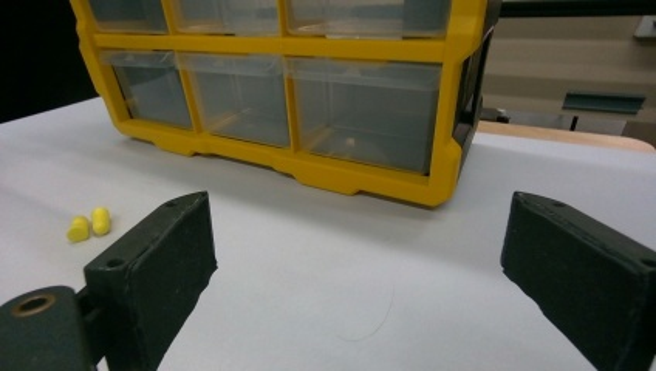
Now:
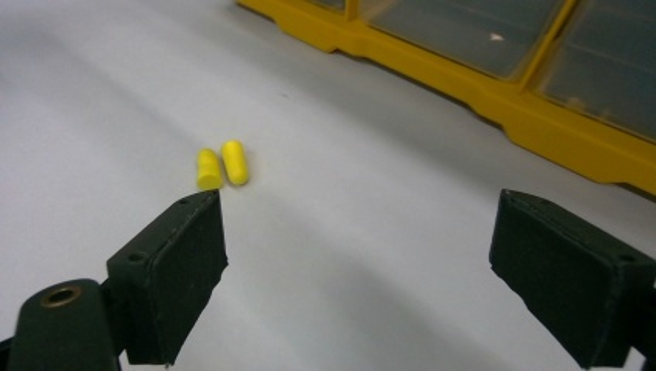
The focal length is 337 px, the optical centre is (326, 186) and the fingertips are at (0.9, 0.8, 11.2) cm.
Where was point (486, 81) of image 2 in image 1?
[277, 150]
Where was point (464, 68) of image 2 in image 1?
[265, 146]
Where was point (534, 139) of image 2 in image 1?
[311, 178]
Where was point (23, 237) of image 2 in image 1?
out of view
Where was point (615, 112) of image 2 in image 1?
[353, 153]
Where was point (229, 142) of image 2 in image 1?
[98, 208]
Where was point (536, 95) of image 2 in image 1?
[304, 152]
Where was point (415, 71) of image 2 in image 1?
[240, 155]
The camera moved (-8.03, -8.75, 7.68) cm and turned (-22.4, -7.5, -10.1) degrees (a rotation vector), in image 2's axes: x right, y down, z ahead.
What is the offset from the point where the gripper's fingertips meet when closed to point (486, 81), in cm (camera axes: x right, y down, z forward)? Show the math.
In image 1: (277, 150)
Lens distortion: small
With the camera's turn undone = (277, 150) rotated by (22.4, 7.5, 10.1) degrees = (339, -1)
Shift in x = 339 - 486 = -147 px
Pixels from centre = 339 - 326 = 13 px
Depth = (focal length × move right - pixels from centre × move ahead) / shift = (337 × (-8.03) - 13 × 7.68) / (-147) = (-2706.11 - 99.84) / (-147) = -2805.95 / (-147) = 19.1 cm
Right of the camera = (x - centre x) × depth / focal length = (486 - 326) × 19.1 / 337 = 9.1 cm
Down from the camera = (y - centre y) × depth / focal length = (81 - 186) × 19.1 / 337 = -6.0 cm
Offset = (right, down, depth) - fingertips = (9.1, -6.0, 19.1) - (0.9, 0.8, 11.2) = (8.2, -6.8, 7.9) cm
If I closed now, would that point be between the fingertips? no
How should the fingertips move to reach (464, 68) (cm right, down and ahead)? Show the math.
In image 1: (265, 146)
Lens distortion: small
With the camera's turn undone = (265, 146) rotated by (22.4, 7.5, 10.1) degrees = (326, -8)
Shift in x = 326 - 464 = -138 px
Pixels from centre = 326 - 326 = 0 px
Depth = (focal length × move right - pixels from centre × move ahead) / shift = (337 × (-8.03) - 0 × 7.68) / (-138) = (-2706.11 - 0) / (-138) = -2706.11 / (-138) = 19.6 cm
Right of the camera = (x - centre x) × depth / focal length = (464 - 326) × 19.6 / 337 = 8.0 cm
Down from the camera = (y - centre y) × depth / focal length = (68 - 186) × 19.6 / 337 = -6.9 cm
Offset = (right, down, depth) - fingertips = (8.0, -6.9, 19.6) - (0.9, 0.8, 11.2) = (7.1, -7.7, 8.4) cm
If I closed now, would that point be between the fingertips? no
